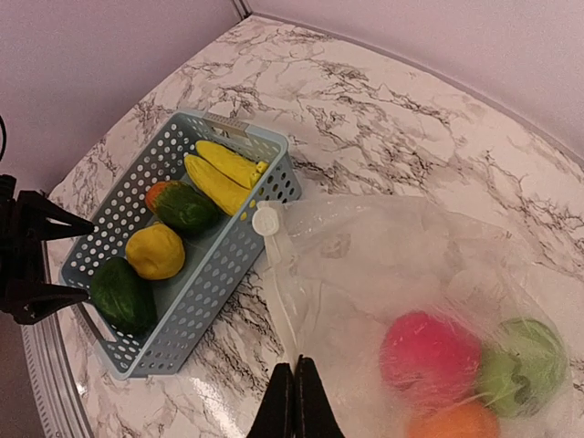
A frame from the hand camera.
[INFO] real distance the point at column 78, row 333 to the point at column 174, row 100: 47 centimetres.
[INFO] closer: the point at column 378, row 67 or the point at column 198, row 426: The point at column 198, row 426.
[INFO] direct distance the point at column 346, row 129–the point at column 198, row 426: 40 centimetres.
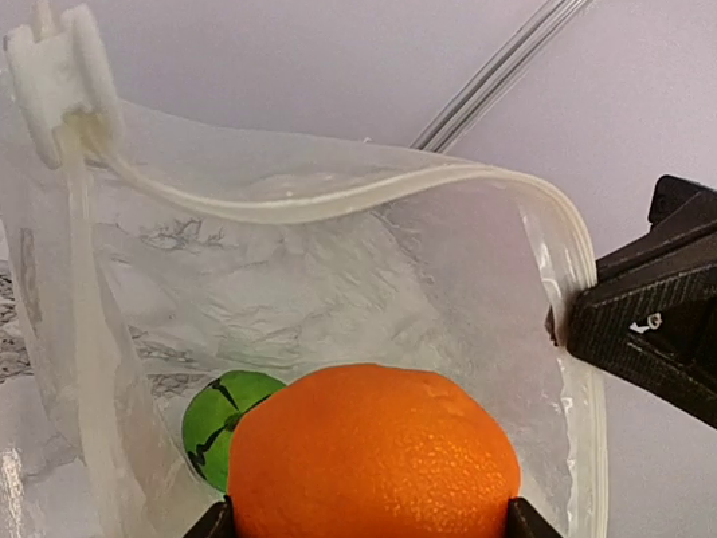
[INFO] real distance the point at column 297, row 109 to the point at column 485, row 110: 29 centimetres.
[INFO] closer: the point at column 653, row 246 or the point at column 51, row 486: The point at column 653, row 246.
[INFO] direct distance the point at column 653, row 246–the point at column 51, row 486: 31 centimetres.
